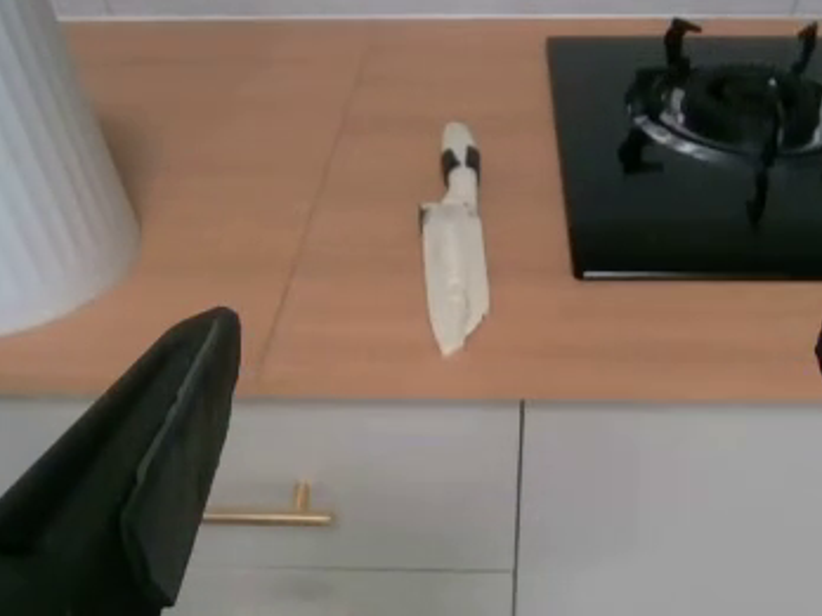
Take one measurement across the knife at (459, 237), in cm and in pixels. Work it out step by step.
Real size ≈ 4.1 cm
Endpoints: (424, 241), (483, 236)
Size in the image = √((483 − 424)² + (241 − 236)²) = 59 px
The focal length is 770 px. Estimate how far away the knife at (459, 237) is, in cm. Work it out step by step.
Depth = focal length × real size / size in the image = 770 × 4.1 / 59 = 53.5 cm
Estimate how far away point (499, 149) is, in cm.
64.7
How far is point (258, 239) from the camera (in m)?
0.56
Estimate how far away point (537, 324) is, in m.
0.48
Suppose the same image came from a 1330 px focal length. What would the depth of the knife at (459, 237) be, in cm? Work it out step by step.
Depth = focal length × real size / size in the image = 1330 × 4.1 / 59 = 92.4 cm
